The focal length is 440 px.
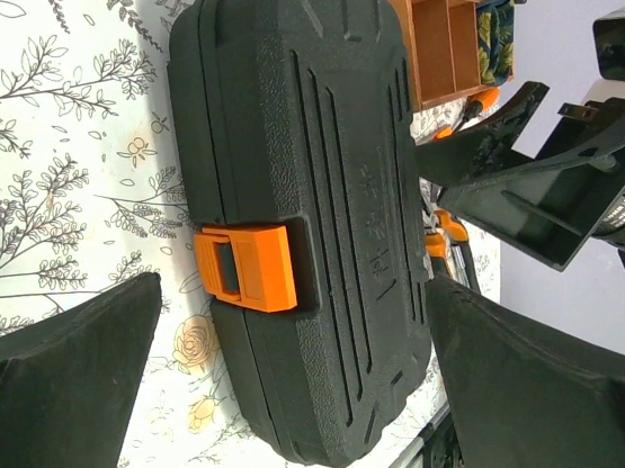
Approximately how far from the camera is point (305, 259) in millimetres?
185

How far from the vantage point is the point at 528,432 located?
0.085 metres

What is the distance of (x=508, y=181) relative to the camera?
24.2 centimetres

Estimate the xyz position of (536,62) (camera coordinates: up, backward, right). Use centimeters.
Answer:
(28.6, -72.6, 37.3)

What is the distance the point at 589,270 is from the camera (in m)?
0.722

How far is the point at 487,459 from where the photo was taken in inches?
4.08

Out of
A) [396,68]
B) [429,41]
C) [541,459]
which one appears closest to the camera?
[541,459]

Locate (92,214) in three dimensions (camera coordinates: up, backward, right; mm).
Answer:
(8, -176, -90)

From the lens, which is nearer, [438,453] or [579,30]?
[438,453]

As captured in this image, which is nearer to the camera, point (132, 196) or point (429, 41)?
point (132, 196)

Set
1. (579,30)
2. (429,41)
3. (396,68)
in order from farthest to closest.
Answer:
(579,30) > (429,41) > (396,68)

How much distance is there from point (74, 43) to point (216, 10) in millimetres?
57

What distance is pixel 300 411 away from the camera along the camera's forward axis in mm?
203

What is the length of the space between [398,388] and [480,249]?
43.3cm

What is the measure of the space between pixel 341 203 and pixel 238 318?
7.3cm

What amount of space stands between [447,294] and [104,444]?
0.329 feet

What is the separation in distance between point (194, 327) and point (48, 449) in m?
0.137

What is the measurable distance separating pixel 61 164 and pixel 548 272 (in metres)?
0.783

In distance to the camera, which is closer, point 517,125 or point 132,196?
point 132,196

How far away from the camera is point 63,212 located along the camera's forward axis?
0.166m

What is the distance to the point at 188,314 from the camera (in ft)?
0.711

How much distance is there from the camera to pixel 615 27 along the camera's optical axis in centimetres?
27.4

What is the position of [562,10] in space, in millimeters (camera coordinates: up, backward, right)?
(360, -700, 402)
